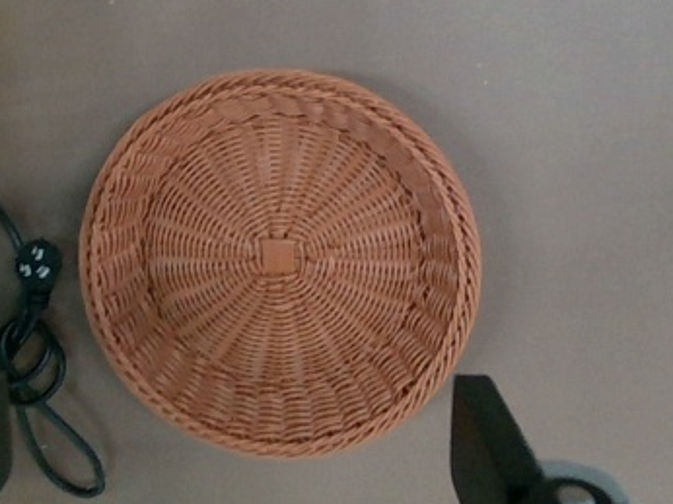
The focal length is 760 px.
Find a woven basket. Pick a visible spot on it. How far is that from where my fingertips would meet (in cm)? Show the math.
Where the fingertips would meet: at (237, 384), depth: about 16.3 cm
Woven basket: at (281, 263), depth: about 58.5 cm
Forward = object depth - fingertip depth = 58.5 - 16.3 = 42.2 cm
Right of the fingertips: about 0.3 cm
Down from the fingertips: about 4.1 cm
Total distance = sqrt(forward^2 + right^2 + down^2) = sqrt(42.2^2 + 0.3^2 + 4.1^2) = 42.4 cm
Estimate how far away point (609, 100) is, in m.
0.56
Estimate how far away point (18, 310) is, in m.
0.62
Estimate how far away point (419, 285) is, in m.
0.58
